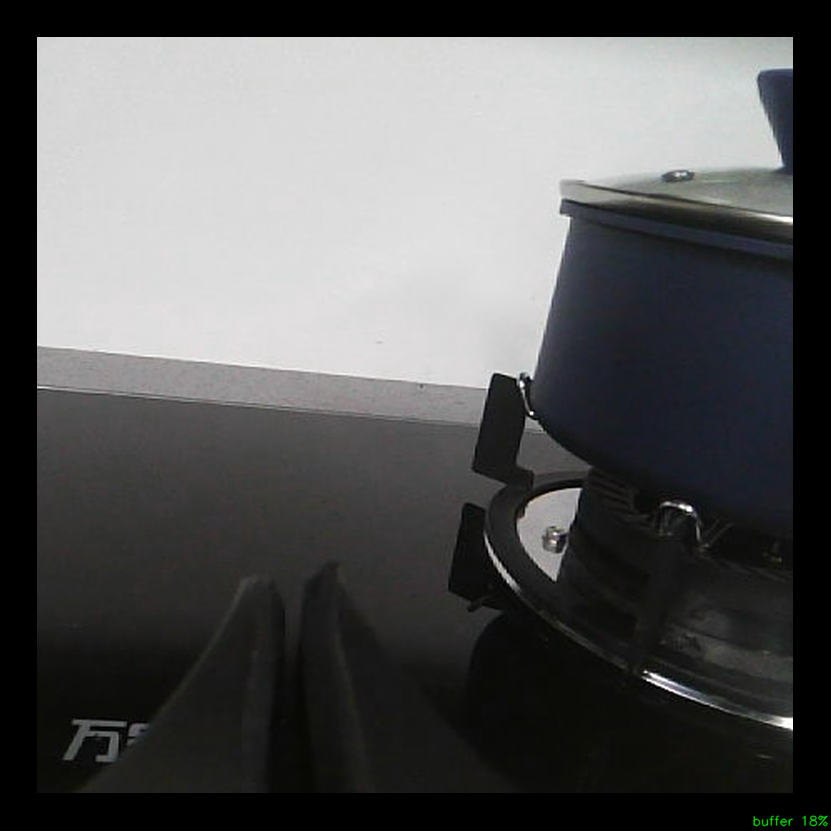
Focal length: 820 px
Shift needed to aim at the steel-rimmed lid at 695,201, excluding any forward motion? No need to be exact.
right 12 centimetres, up 4 centimetres
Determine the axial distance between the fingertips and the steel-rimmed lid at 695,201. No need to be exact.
15 centimetres
